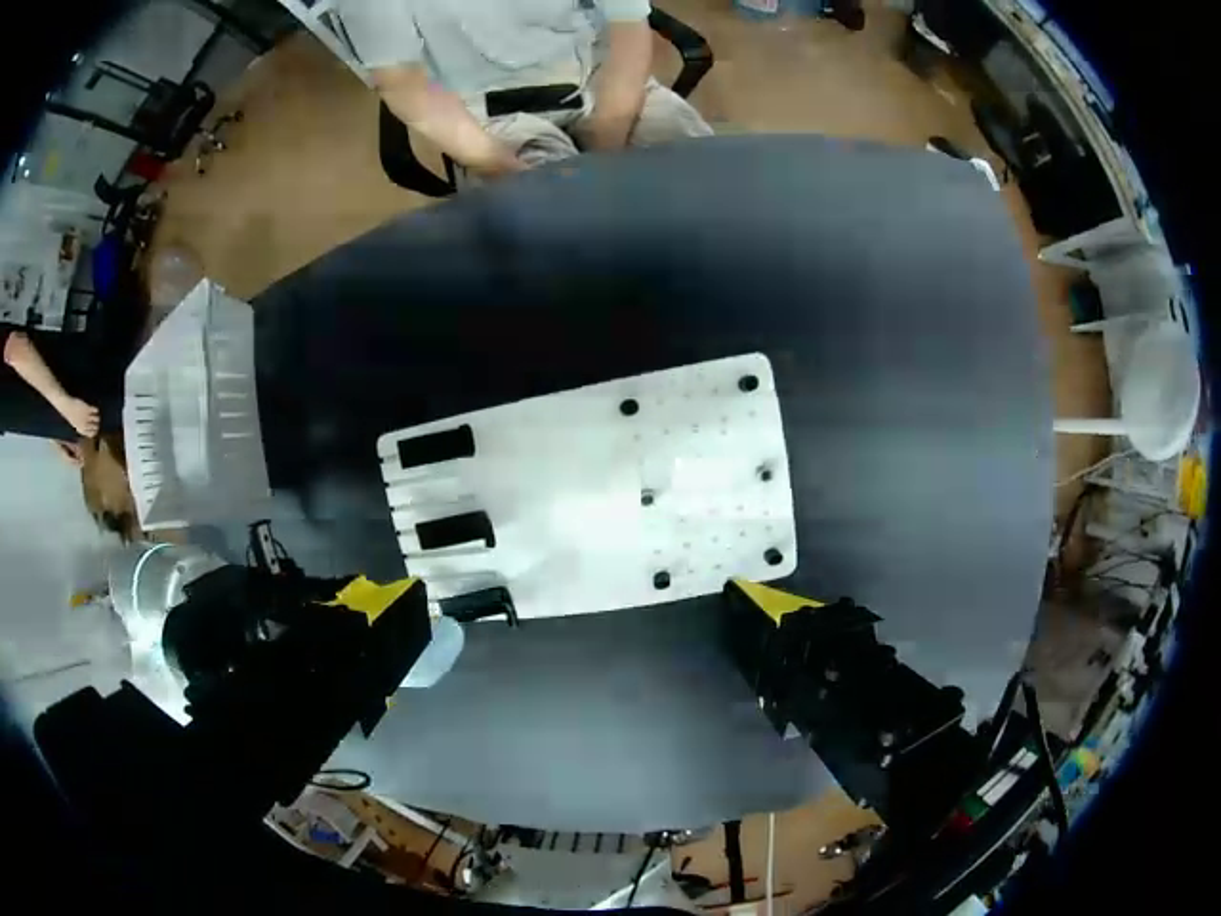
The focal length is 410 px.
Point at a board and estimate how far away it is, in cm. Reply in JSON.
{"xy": [630, 479], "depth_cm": 26.6}
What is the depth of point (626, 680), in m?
0.285
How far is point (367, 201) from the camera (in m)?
1.046
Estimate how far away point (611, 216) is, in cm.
26.1
